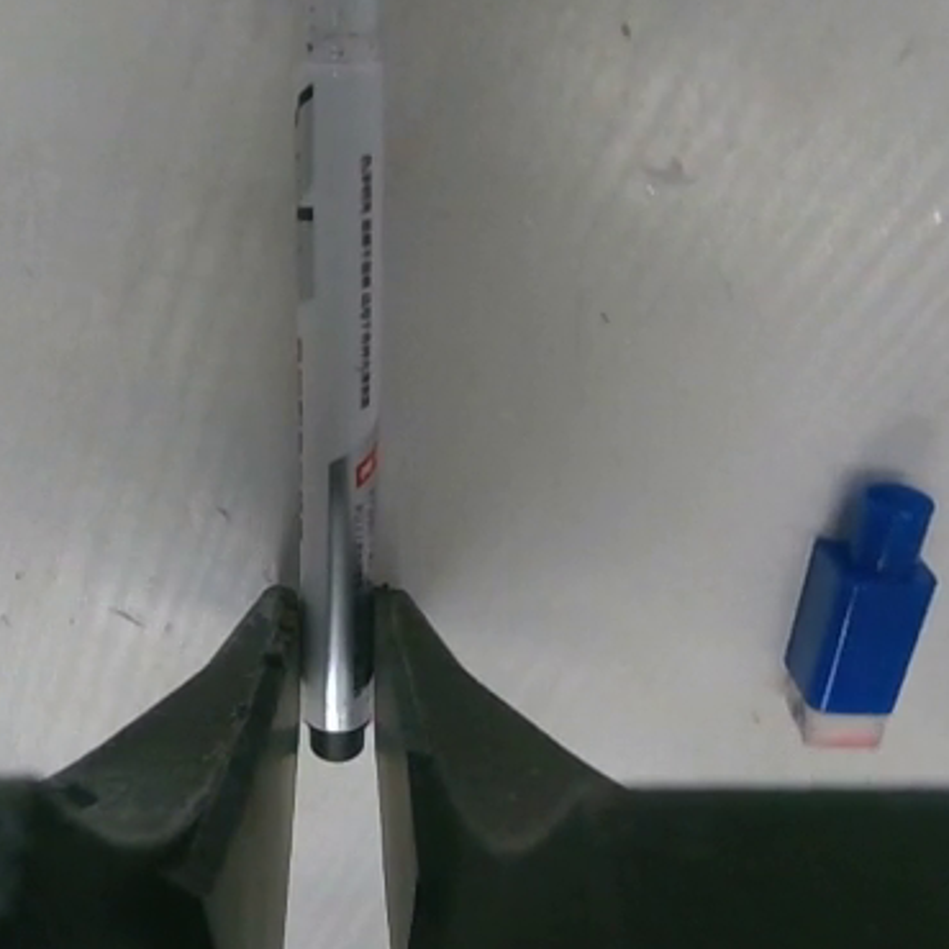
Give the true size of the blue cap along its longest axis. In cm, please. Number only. 3.4
